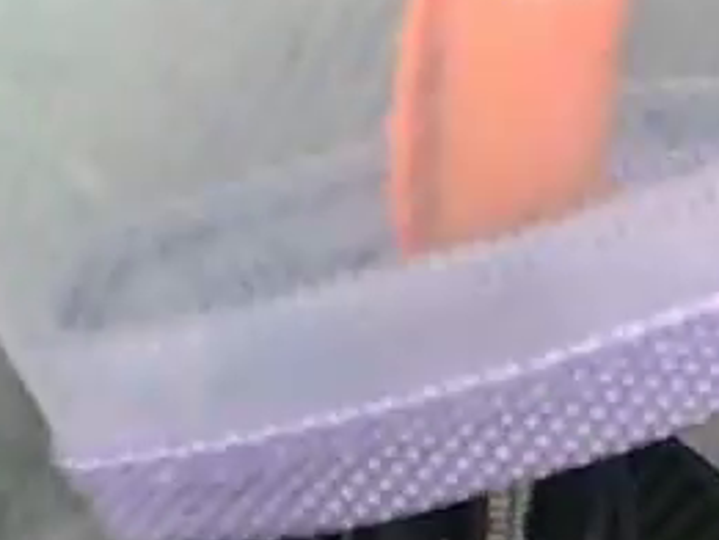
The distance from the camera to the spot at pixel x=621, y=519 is 11 cm.
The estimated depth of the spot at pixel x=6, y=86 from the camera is 13 cm.
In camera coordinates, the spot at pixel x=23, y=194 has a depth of 13 cm.
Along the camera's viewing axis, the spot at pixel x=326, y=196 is 13 cm out.
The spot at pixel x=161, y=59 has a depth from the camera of 13 cm.
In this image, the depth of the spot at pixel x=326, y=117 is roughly 13 cm.
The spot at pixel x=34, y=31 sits 13 cm from the camera.
